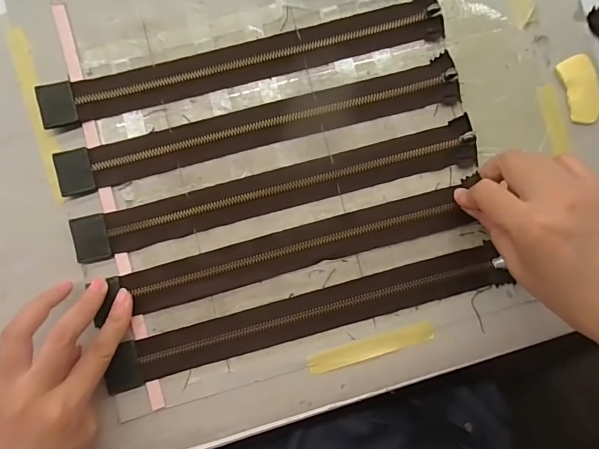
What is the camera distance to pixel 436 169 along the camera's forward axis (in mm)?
324

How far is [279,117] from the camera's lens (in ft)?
1.058

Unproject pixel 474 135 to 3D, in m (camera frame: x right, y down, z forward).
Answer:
(0.137, -0.070, 0.319)

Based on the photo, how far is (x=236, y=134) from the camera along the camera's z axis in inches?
12.73

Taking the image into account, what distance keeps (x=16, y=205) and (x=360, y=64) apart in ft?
0.951

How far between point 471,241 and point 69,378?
0.307 meters

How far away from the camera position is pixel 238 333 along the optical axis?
315 mm

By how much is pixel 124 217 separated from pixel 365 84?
8.57 inches

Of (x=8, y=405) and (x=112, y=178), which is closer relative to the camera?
(x=8, y=405)

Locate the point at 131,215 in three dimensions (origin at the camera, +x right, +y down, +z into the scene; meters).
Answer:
(-0.131, -0.007, 0.316)

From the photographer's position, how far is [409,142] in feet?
1.059

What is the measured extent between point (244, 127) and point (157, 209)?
94mm

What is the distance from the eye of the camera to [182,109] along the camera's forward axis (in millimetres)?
321

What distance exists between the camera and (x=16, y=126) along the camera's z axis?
0.313 meters

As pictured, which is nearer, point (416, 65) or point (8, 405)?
point (8, 405)

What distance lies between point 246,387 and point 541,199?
0.244 meters

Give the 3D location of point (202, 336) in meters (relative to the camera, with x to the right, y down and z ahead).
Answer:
(-0.076, 0.087, 0.316)

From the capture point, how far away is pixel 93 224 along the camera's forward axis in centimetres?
31.0

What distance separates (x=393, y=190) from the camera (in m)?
0.322

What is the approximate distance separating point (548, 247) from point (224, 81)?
0.258 m
